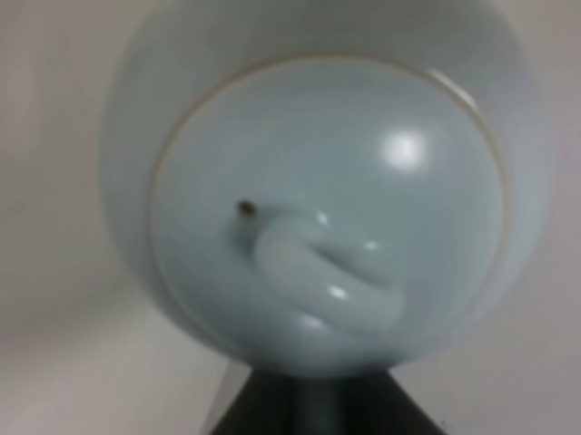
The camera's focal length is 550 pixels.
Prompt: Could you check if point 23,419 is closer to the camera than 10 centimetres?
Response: No.

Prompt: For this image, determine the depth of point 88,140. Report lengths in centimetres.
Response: 15.2 centimetres.

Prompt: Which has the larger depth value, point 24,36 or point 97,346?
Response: Point 97,346.

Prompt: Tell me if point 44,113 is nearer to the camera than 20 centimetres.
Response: Yes.

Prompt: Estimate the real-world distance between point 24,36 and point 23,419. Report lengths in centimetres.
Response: 12.7 centimetres.

